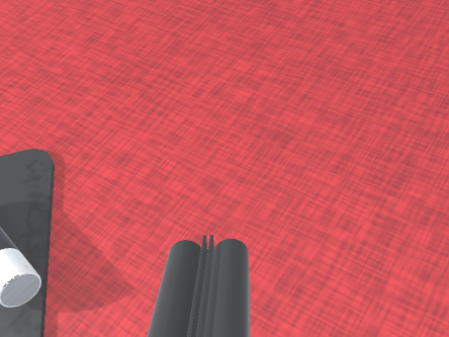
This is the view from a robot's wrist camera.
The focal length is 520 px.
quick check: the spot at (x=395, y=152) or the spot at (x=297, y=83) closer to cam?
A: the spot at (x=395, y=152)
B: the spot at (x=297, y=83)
A
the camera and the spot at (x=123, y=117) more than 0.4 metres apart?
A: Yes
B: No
B
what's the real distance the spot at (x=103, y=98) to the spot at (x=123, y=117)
0.022 metres
